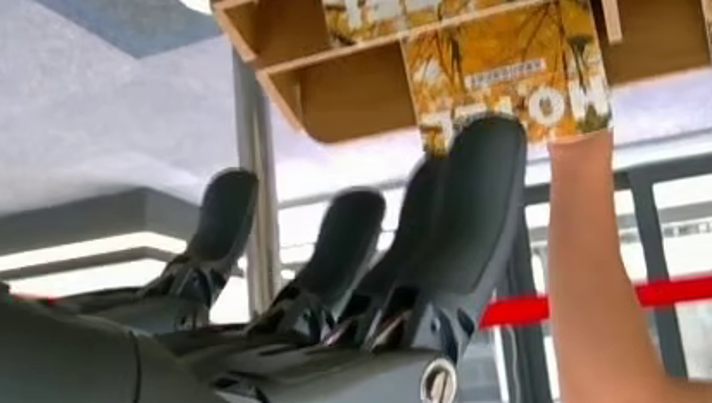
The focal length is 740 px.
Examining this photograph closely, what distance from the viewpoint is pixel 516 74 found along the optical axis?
18.8cm

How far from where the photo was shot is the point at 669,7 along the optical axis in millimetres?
184

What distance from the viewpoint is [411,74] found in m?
0.195

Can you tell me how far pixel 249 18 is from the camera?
0.607 ft

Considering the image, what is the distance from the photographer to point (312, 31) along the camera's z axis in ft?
0.601

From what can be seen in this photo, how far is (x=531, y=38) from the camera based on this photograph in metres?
0.186

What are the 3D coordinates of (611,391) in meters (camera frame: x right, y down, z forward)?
(0.161, 0.120, 0.474)

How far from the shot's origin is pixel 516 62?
0.188 m

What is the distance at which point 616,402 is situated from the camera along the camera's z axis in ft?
1.551

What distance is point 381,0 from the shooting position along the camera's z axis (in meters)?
0.159
